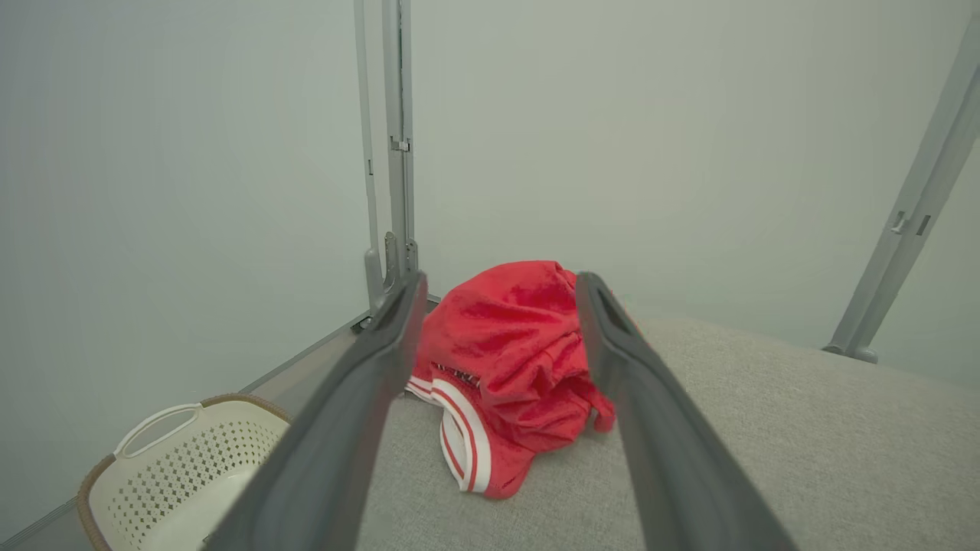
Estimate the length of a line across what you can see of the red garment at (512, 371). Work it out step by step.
Physical span: about 14.3 cm
Opposite edges: (464, 282), (554, 450)
Span in pixels = sqrt((554 - 464)^2 + (450 - 282)^2) = 191 px
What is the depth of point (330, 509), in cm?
5.4
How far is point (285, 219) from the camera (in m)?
0.694
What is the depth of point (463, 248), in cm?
96.6
